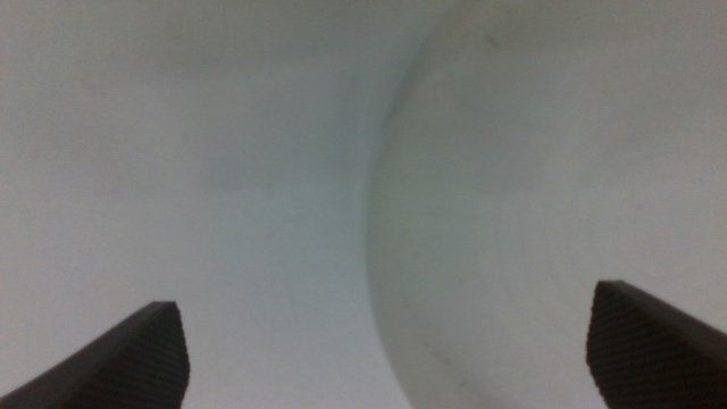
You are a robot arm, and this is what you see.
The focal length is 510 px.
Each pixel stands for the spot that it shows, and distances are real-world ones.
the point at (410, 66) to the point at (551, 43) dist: 3.9 cm
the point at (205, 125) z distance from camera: 15.1 cm
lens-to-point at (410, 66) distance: 14.7 cm
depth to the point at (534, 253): 15.4 cm
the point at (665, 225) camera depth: 15.2 cm
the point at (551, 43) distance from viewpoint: 14.4 cm
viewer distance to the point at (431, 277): 15.6 cm
